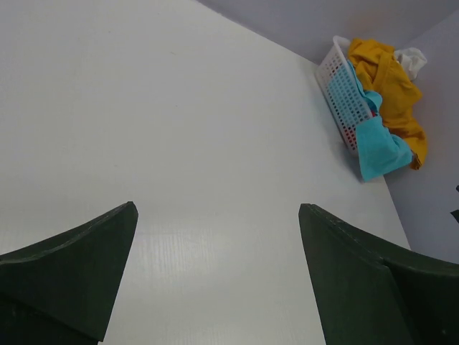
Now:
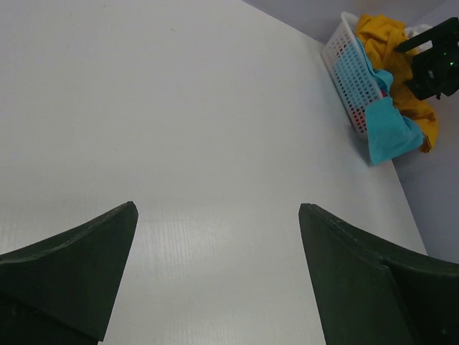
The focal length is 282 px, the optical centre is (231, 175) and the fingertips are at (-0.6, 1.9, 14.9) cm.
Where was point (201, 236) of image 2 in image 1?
[195, 248]
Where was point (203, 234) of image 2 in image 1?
[197, 247]
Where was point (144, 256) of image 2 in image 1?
[140, 267]
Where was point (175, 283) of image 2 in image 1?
[169, 293]
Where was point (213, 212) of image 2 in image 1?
[207, 225]
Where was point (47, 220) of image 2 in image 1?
[47, 229]
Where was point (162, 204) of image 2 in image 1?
[158, 217]
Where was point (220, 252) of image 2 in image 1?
[213, 264]
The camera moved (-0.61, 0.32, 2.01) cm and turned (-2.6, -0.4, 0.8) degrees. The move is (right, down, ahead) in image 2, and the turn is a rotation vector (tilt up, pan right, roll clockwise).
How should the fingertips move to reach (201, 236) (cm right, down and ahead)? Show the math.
In image 1: (195, 248)
Lens distortion: small
Without the rotation = (195, 248) rotated by (2.6, 0.4, -0.8) degrees = (198, 235)
Disparity in x = 198 - 201 = -3 px, too small to triangulate
Depth ≈ 35.7 cm
Right of the camera = (x - centre x) · depth / focal length = (201 - 231) · 35.7 / 282 = -3.8 cm
Down from the camera = (y - centre y) · depth / focal length = (236 - 175) · 35.7 / 282 = 7.7 cm
From the fingertips = (right, down, depth) - fingertips = (-3.8, 7.7, 35.7) - (-0.6, 1.9, 14.9) = (-3.2, 5.8, 20.8) cm
Between the fingers? no
